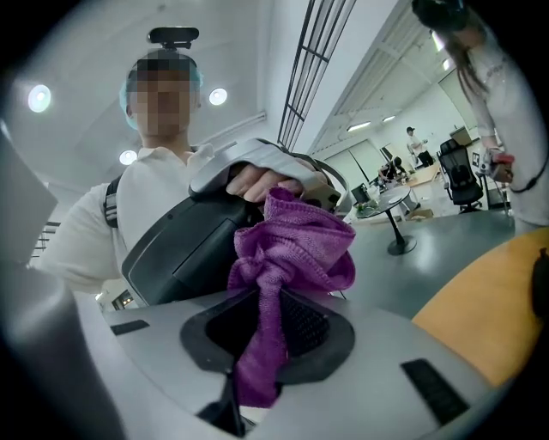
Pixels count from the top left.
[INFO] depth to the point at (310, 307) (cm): 7
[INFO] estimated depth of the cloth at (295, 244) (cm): 10
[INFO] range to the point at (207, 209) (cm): 11
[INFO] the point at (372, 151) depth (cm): 391
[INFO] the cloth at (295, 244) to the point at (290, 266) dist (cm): 2
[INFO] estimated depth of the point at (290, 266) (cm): 10
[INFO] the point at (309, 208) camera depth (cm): 10
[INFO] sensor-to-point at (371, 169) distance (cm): 388
